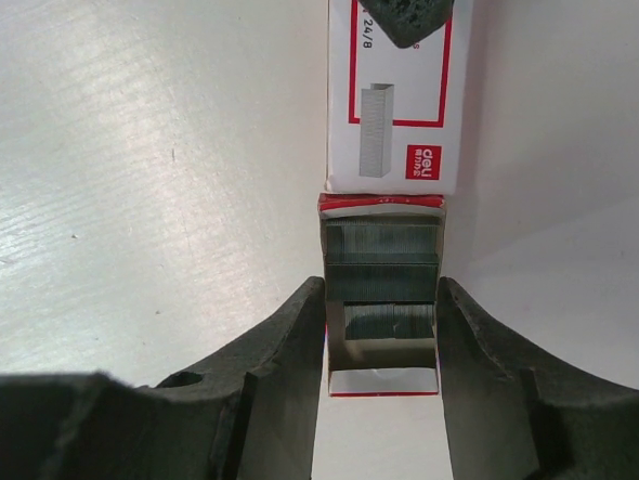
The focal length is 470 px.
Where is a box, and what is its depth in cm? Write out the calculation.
Location: (394, 86)
Endpoints: (329, 81), (463, 83)
Apparent size = √((463 - 329)² + (83 - 81)²) = 134 px
Physical size ≈ 3.7 cm
Depth = focal length · physical size / apparent size = 470 · 3.7 / 134 = 13.0 cm
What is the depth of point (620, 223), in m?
0.151
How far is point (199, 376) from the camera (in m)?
0.073
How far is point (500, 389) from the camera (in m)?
0.067
